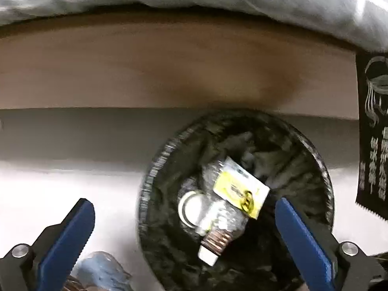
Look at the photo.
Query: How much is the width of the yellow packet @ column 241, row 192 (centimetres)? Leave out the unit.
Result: 6.2
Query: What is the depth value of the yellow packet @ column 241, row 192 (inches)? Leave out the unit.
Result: 16.3
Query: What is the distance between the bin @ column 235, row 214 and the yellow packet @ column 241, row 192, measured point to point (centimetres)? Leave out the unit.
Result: 4.4
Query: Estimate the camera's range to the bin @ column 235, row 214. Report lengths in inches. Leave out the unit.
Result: 16.4
